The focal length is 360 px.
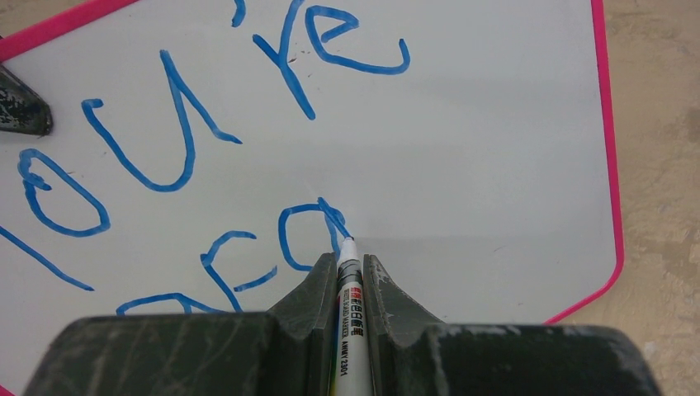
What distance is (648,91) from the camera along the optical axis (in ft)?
1.114

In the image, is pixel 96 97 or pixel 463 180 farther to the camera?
pixel 463 180

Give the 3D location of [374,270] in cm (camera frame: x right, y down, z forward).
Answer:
(0.6, 2.3, 12.1)

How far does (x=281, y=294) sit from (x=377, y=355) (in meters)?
0.122

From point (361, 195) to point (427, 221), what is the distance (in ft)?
0.129

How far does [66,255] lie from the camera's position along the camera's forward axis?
15.2 centimetres

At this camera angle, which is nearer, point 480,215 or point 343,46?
point 343,46

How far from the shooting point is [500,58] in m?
0.165

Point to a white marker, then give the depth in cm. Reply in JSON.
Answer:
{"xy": [350, 309], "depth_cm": 10.5}

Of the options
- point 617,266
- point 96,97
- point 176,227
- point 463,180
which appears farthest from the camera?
point 617,266

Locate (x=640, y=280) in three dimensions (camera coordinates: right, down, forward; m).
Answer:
(0.224, 0.061, 0.280)

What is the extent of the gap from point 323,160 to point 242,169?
3.6 centimetres

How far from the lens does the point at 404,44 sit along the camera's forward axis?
15.1 cm

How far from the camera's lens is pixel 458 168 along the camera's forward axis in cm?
17.9

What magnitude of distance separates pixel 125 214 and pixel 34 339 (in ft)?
0.251

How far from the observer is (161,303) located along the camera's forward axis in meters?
0.171

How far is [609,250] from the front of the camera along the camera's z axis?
234 millimetres

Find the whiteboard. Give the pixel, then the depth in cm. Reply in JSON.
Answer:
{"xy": [495, 140], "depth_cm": 18.0}

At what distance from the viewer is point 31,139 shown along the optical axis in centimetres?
13.4
